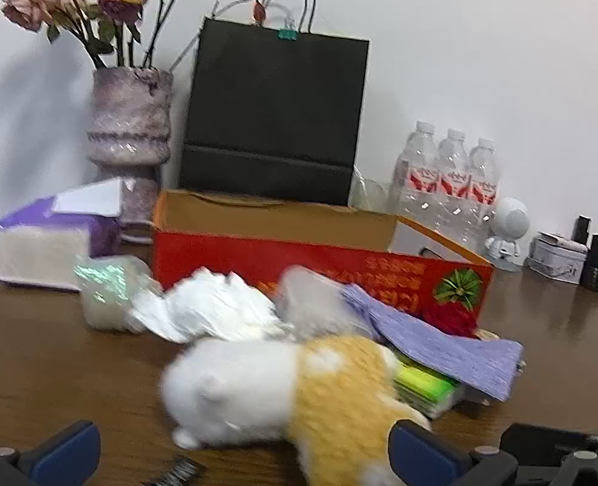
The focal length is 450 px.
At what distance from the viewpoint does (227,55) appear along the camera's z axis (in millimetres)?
626

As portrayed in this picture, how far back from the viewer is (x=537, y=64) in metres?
0.79

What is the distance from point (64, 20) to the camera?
522mm

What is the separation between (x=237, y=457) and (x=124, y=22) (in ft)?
1.84

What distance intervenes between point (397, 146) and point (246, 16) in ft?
1.13

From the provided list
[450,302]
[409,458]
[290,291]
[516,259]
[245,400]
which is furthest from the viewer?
[516,259]

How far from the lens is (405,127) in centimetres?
79.2

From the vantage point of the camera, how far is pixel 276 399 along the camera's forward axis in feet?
0.65

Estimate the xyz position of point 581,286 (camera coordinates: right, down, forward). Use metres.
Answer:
(0.589, 0.065, 0.810)

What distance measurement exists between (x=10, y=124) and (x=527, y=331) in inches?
34.61

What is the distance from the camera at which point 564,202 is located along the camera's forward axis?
867 millimetres

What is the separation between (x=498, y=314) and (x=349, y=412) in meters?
0.41

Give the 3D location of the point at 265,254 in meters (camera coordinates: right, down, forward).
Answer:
(-0.027, 0.009, 0.371)

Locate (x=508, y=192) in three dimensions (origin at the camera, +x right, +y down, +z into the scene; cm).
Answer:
(42.1, -11.3, 84.5)

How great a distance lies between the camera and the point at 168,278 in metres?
0.36

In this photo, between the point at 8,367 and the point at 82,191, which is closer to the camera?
the point at 8,367

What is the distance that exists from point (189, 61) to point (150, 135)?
170 mm

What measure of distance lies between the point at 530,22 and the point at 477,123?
272mm

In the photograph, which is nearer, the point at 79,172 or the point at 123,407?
the point at 123,407

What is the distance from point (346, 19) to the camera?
28.79 inches

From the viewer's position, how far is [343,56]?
0.64m

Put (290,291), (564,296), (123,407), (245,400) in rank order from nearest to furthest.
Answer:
(245,400), (123,407), (290,291), (564,296)

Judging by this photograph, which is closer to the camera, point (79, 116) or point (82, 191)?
point (82, 191)
